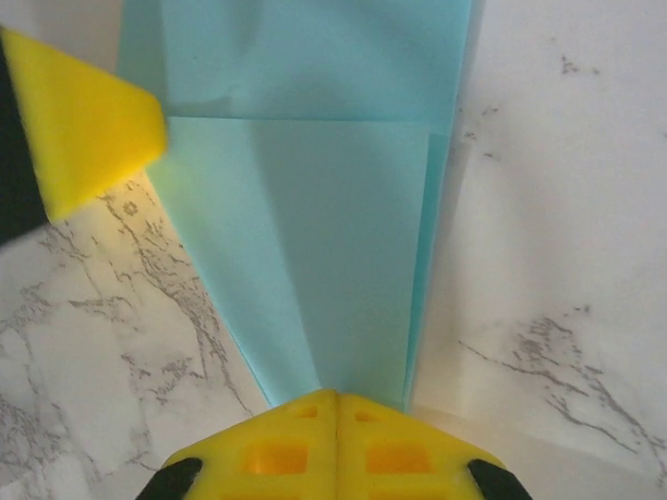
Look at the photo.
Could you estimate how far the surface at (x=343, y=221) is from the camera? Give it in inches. 3.7 in.
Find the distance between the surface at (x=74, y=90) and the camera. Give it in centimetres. 8.8 cm.
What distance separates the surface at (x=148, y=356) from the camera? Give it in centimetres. 12.2 cm.
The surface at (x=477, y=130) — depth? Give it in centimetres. 8.0 cm.
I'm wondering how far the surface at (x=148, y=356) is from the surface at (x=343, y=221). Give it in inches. 2.8 in.
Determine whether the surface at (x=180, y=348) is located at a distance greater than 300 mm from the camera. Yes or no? No.
